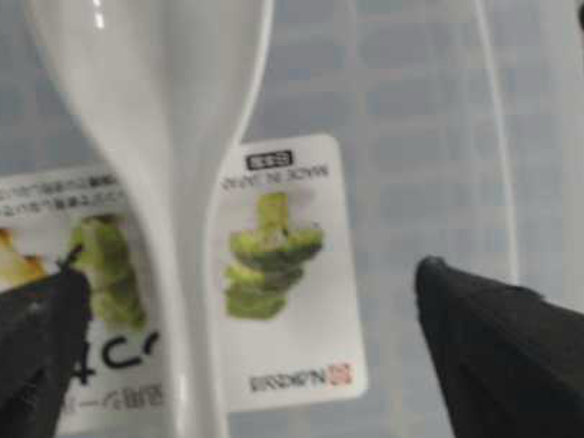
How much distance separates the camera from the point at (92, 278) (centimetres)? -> Around 17.7 centimetres
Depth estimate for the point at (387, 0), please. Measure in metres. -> Around 0.170 metres
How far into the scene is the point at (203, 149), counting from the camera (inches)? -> Around 6.4 inches
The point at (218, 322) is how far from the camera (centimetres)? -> Around 17.9 centimetres
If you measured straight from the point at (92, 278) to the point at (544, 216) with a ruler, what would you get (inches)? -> Around 3.5 inches
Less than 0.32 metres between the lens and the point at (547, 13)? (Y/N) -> Y
